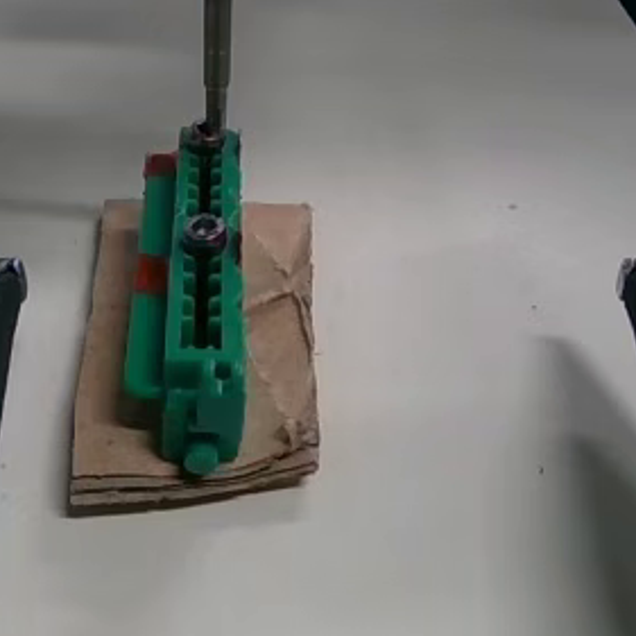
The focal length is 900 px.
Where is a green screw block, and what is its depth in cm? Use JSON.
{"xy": [188, 324], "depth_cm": 9.5}
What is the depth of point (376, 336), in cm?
11.9
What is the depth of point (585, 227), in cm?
13.5
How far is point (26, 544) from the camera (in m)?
0.096
